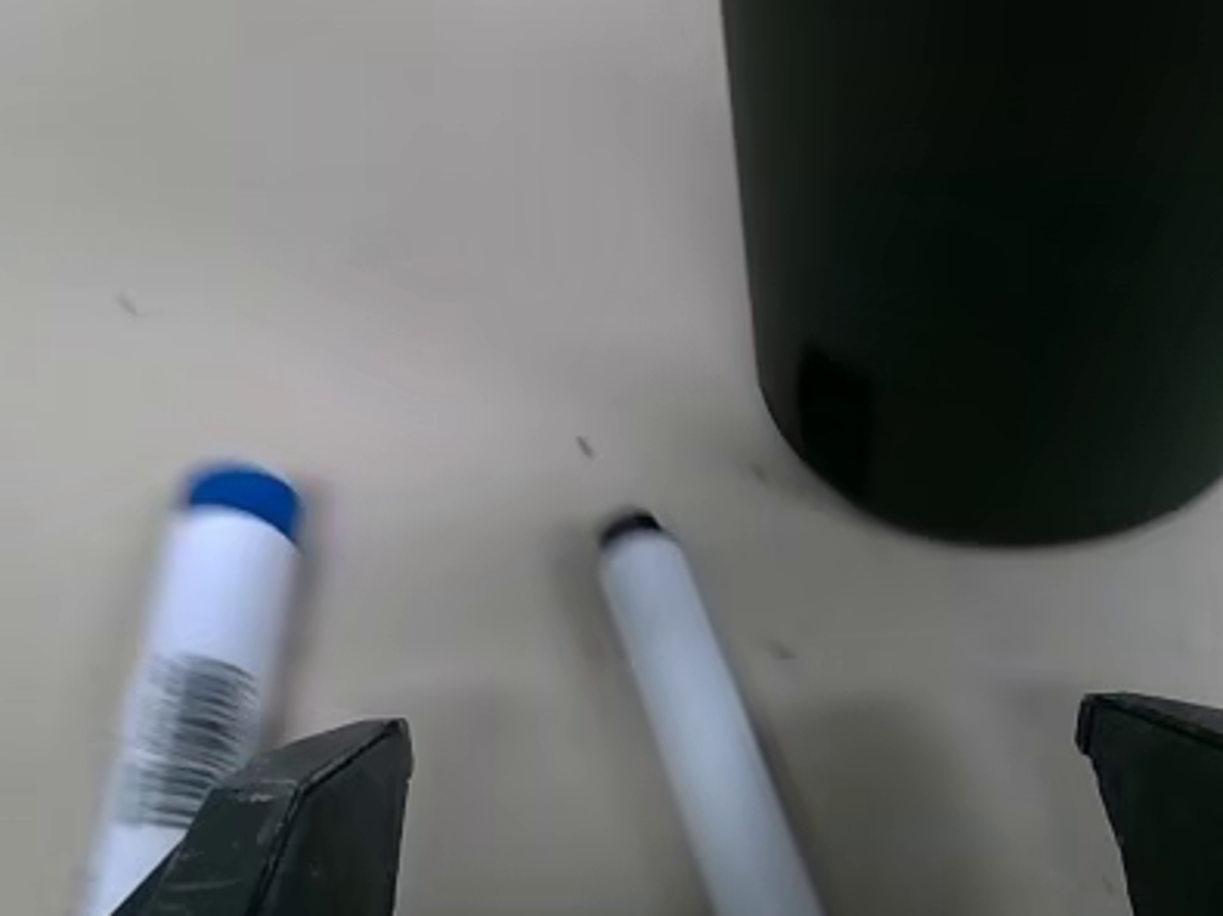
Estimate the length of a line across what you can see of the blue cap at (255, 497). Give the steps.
Real size ≈ 1.3 cm
Opposite edges: (188, 478), (301, 511)
Size in pixels = √((301 − 188)² + (511 − 478)²) = 118 px
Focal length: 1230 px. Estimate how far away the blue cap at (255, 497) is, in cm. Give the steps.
Distance from the camera = focal length × real size ÷ size in pixels = 1230 × 1.3 ÷ 118 = 13.6 cm
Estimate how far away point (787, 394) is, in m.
0.142
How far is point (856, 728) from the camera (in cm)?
12.6
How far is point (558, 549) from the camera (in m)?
0.142
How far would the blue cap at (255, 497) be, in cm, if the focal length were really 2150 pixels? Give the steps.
Distance from the camera = focal length × real size ÷ size in pixels = 2150 × 1.3 ÷ 118 = 23.7 cm
